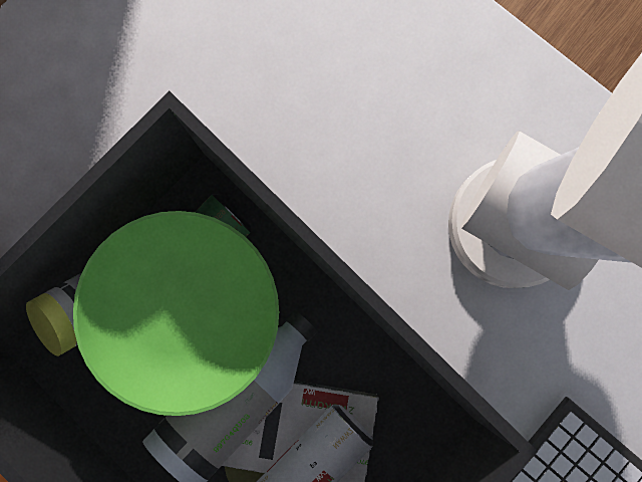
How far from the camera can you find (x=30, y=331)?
3.081 ft

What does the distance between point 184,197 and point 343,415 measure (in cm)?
27.6

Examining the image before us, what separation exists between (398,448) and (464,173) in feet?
0.93

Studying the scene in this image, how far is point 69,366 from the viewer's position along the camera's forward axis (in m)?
0.94

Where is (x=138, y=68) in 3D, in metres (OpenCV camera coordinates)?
(-0.187, -0.177, 0.962)

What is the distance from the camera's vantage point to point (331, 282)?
0.94 m

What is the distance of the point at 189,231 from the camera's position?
0.81 metres

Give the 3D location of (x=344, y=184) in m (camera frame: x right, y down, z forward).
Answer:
(0.024, -0.058, 0.952)

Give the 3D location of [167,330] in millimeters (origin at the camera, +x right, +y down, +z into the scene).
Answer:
(-134, 78, 813)

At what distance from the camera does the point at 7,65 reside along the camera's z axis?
3.158 feet

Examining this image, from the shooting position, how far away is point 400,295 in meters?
0.94

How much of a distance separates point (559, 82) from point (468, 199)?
0.535ft

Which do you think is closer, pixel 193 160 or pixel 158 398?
pixel 158 398

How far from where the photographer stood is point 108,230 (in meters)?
0.88

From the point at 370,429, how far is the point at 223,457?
0.15 metres

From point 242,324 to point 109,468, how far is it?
0.21 metres

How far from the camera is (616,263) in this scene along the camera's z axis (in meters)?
0.94

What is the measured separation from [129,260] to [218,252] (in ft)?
0.25

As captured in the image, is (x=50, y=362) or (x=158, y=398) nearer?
(x=158, y=398)

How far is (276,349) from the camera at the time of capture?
2.769ft
